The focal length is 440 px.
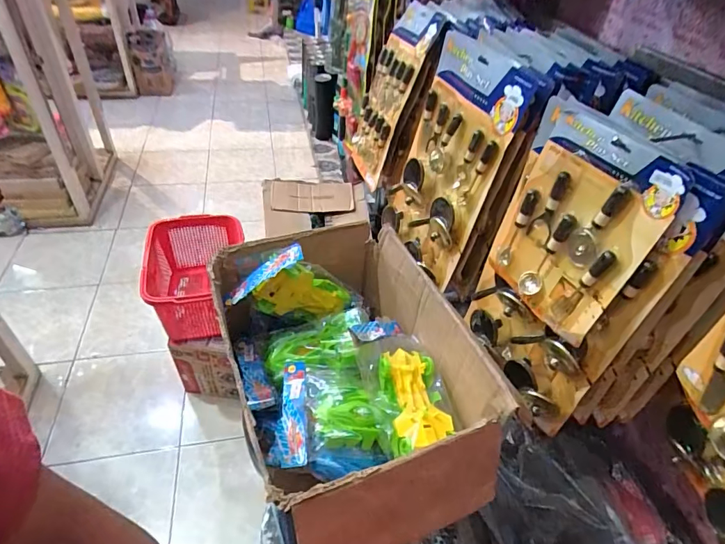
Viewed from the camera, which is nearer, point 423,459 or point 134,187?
point 423,459

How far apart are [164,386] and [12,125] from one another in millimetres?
1313

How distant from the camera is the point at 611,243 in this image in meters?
0.578

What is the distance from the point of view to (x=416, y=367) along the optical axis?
2.214 ft

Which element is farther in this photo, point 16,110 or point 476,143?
point 16,110

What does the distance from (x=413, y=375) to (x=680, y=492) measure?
637mm

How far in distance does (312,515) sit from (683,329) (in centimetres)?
56.5

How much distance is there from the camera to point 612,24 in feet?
2.920

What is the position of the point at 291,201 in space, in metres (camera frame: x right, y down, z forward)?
(-0.219, -0.219, 1.370)

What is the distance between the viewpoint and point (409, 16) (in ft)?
3.645

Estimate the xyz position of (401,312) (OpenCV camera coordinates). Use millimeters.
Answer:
(74, 78, 849)

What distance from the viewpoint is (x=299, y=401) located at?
65.1 centimetres

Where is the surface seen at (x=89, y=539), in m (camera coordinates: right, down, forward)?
(-0.194, 0.190, 0.314)

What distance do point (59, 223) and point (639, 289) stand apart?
7.516 feet

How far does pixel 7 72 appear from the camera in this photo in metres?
1.717

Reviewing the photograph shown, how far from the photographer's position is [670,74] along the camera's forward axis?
720mm

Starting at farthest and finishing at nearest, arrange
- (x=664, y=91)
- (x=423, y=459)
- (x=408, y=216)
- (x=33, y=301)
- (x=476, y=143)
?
(x=33, y=301)
(x=408, y=216)
(x=476, y=143)
(x=664, y=91)
(x=423, y=459)

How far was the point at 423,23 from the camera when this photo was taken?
1.029 meters

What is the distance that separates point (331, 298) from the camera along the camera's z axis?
802 millimetres

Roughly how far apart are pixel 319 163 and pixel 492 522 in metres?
2.078

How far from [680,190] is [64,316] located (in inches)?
77.86

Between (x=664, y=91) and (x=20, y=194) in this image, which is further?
(x=20, y=194)

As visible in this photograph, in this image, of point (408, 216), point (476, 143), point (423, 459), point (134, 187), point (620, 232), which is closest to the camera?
point (423, 459)
